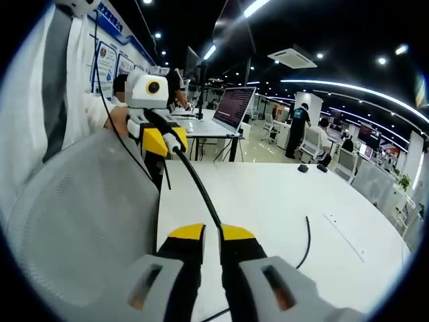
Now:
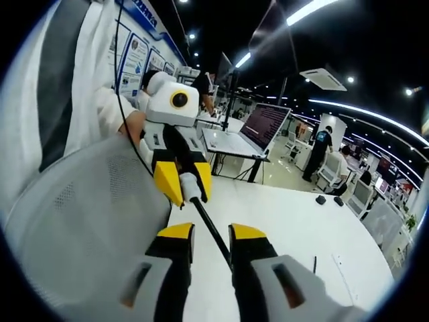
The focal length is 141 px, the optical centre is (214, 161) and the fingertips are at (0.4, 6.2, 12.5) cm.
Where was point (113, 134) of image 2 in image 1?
[100, 129]
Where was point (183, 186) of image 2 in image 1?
[166, 141]
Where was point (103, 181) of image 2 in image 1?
[96, 172]
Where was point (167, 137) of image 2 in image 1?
[148, 116]
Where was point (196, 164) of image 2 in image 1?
[173, 128]
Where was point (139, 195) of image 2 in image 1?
[129, 187]
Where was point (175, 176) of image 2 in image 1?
[160, 136]
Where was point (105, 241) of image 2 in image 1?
[103, 231]
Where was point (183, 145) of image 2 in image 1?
[161, 119]
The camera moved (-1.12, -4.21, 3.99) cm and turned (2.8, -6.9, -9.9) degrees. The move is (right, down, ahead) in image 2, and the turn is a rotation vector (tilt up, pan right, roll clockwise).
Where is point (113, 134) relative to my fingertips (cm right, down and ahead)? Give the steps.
Same point in image 1: (100, 129)
Lens distortion: too large to triangulate
Depth ~ 22.4 cm
Right of the camera ~ -19.9 cm
Down from the camera ~ -5.4 cm
Offset = (right, down, depth) - fingertips = (-19.9, -5.4, 22.4) - (0.4, 6.2, 12.5) = (-20.3, -11.6, 9.9) cm
Between the fingers? no
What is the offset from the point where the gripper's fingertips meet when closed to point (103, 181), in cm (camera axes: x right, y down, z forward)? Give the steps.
Same point in image 1: (96, 172)
Lens distortion: too large to triangulate
Depth ~ 18.5 cm
Right of the camera ~ -18.9 cm
Down from the camera ~ 3.4 cm
Offset = (right, down, depth) - fingertips = (-18.9, 3.4, 18.5) - (0.4, 6.2, 12.5) = (-19.3, -2.8, 6.0) cm
Between the fingers? no
